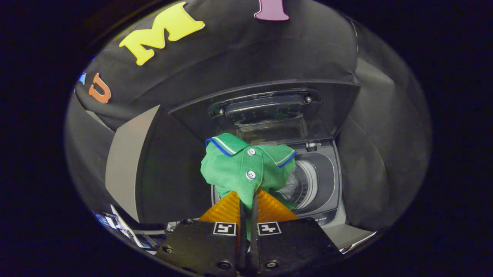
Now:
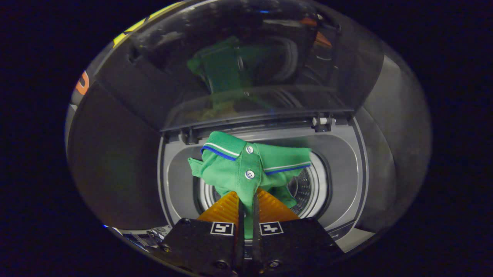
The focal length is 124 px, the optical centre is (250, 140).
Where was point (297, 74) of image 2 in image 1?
[296, 127]
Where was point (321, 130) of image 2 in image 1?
[310, 150]
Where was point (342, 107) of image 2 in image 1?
[325, 136]
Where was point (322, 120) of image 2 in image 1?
[311, 144]
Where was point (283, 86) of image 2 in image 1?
[289, 131]
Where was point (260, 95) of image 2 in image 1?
[277, 135]
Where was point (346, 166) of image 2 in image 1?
[327, 171]
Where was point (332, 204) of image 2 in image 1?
[320, 195]
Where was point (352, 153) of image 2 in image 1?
[330, 163]
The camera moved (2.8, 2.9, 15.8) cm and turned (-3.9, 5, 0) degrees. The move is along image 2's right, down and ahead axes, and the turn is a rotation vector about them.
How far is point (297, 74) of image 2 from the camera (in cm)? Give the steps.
Same point in image 1: (296, 127)
Lens distortion: too large to triangulate
Estimated depth ≈ 10.8 cm
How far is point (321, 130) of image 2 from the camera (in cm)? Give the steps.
Same point in image 1: (310, 150)
Lens distortion: too large to triangulate
Estimated depth ≈ 17.6 cm
